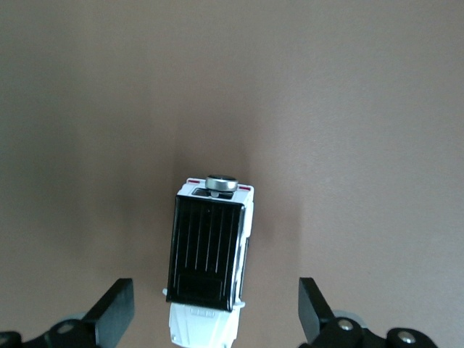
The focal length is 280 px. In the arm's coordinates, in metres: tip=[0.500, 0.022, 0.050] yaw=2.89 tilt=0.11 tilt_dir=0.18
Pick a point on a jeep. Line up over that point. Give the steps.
Jeep: pixel (210, 265)
Where the gripper would land: (218, 277)
Error right in the image ≈ -0.004 m
Error up in the image ≈ 0.008 m
Image right, in the arm's axes = (cos(yaw), sin(yaw)) = (cos(2.89), sin(2.89)) = (-0.969, 0.249)
Image up, in the arm's axes = (-sin(yaw), cos(yaw)) = (-0.249, -0.969)
Move = error right × image right + error up × image up = -0.004 × (-0.969, 0.249) + 0.008 × (-0.249, -0.969) = (0.002, -0.009) m
Target = tip + move = (0.500, 0.022) + (0.002, -0.009) = (0.502, 0.013) m
Distance to move = √(0.002² + (-0.009)²) = 0.009 m
Lined up before moving (within 0.02 m)? 0.009 < 0.02, so yes
